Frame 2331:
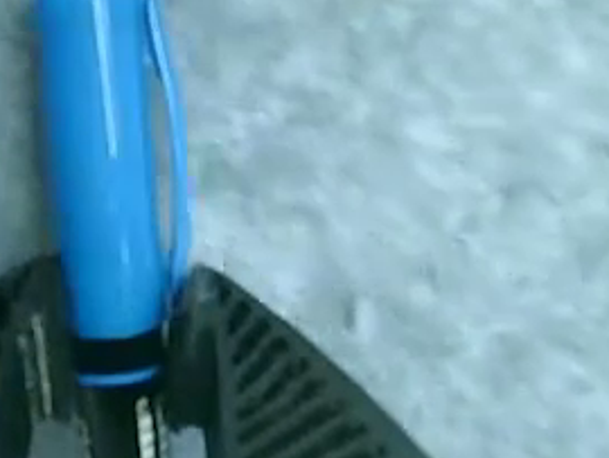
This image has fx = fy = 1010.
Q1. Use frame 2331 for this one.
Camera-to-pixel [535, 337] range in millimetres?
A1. 143

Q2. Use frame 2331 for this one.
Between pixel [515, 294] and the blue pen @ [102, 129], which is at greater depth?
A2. pixel [515, 294]

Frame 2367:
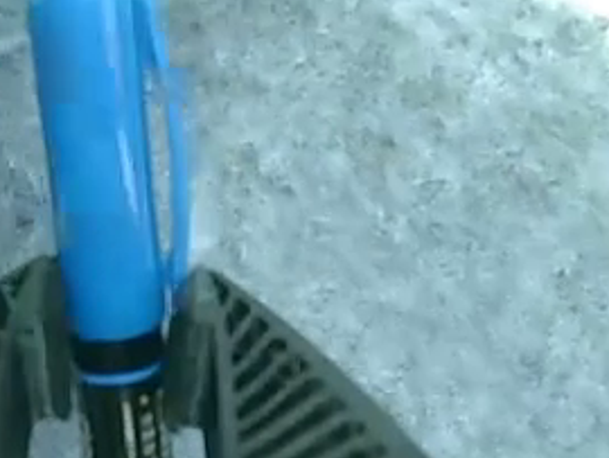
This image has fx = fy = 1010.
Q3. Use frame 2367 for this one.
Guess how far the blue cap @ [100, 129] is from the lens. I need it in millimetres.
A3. 119

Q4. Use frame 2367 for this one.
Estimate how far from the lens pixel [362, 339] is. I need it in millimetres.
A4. 214

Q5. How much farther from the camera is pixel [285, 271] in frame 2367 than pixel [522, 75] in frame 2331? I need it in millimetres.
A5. 82

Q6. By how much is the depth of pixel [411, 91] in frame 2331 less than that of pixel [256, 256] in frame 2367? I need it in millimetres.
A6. 81

